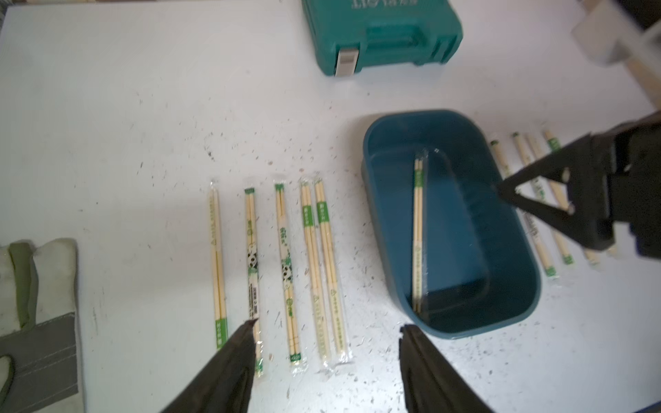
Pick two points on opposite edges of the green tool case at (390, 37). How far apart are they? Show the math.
True span: about 24.2 cm
Edge pixels: (312, 37), (461, 37)
Span in the image = 461 - 312 = 149 px
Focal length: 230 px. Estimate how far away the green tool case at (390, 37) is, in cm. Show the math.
Distance from the camera = focal length * true span / span in the image = 230 * 24.2 / 149 = 37.4 cm
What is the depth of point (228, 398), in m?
0.07
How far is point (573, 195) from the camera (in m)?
0.15
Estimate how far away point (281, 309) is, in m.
0.27
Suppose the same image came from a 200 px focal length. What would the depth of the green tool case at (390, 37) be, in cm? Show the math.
Distance from the camera = focal length * true span / span in the image = 200 * 24.2 / 149 = 32.5 cm
